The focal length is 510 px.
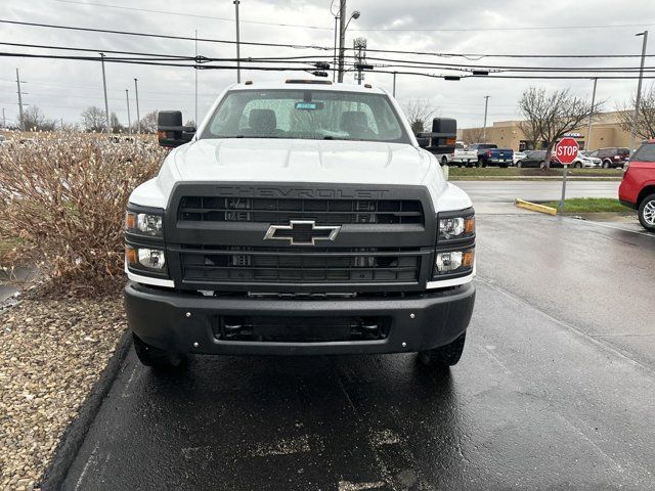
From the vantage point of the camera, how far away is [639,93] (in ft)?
104

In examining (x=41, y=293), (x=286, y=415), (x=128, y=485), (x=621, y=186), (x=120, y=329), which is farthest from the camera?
(x=621, y=186)

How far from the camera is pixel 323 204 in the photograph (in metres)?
2.78

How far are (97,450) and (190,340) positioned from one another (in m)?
0.80

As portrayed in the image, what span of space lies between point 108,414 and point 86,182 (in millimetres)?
2612

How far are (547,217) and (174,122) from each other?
11.3 m

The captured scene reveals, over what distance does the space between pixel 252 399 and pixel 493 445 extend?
1531 millimetres

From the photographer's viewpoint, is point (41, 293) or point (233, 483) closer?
point (233, 483)

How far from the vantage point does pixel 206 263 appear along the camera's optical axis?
281 centimetres

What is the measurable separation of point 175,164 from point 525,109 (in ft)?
139

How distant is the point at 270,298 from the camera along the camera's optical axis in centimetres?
285

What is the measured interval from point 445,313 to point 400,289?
0.30m

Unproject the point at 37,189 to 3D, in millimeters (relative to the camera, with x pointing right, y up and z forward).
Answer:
(-2920, 561, 5094)

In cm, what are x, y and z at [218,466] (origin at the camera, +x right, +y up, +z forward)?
(-57, -116, 266)

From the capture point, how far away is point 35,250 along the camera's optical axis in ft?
16.9

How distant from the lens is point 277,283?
2.80 metres

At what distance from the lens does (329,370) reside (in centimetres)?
381

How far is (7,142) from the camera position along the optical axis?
584 cm

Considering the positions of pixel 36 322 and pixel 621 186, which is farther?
pixel 621 186

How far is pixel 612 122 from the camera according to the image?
2975 inches

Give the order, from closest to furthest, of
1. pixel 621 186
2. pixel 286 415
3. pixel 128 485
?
1. pixel 128 485
2. pixel 286 415
3. pixel 621 186

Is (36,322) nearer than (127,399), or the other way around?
(127,399)

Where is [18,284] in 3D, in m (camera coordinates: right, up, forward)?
(-3.15, -0.40, 5.16)
